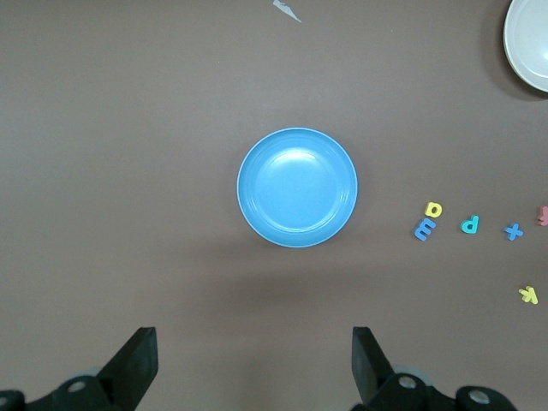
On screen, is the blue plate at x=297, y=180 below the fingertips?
No.
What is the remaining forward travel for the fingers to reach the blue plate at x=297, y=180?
Around 404 mm.
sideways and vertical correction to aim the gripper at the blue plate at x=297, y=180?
45 mm right / 76 mm up.
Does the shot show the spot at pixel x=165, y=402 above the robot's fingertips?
No.
